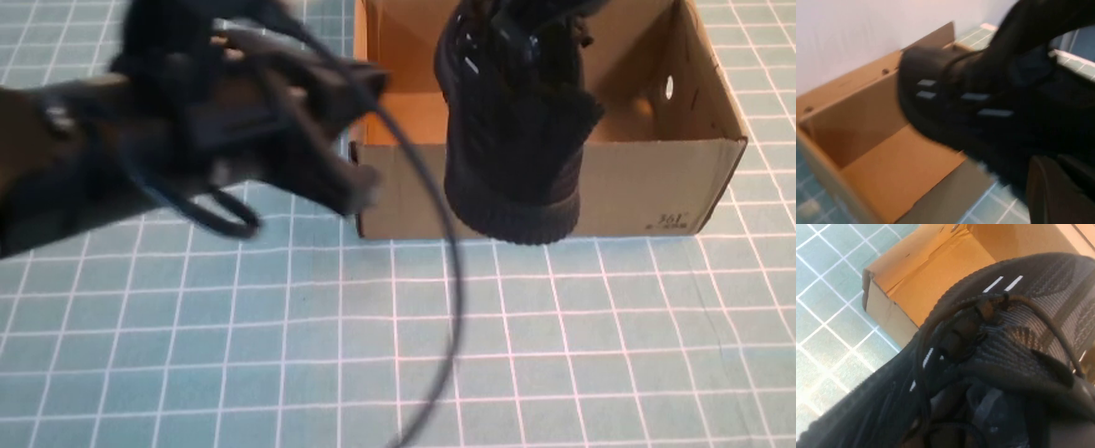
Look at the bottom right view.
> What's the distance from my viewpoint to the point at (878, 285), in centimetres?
26.8 centimetres
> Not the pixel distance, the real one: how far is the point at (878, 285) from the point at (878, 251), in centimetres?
15.5 centimetres
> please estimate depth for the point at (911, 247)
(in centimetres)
28.1 centimetres
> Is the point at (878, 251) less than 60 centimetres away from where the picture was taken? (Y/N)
Y
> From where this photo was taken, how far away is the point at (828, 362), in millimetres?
358 millimetres
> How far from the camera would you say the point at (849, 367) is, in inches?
14.4 inches
